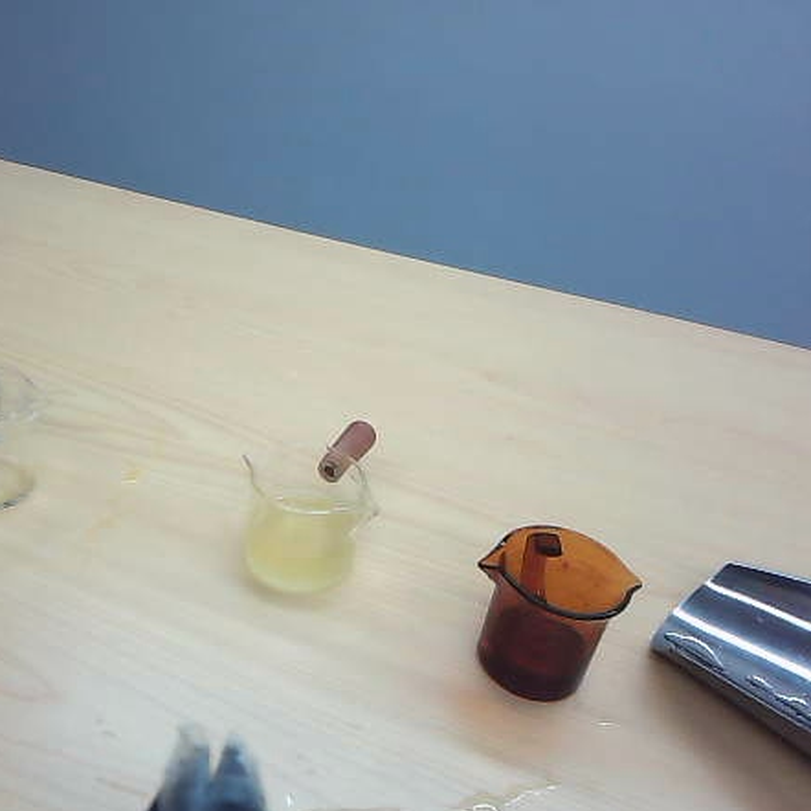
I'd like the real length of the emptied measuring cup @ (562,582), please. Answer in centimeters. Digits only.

7.8

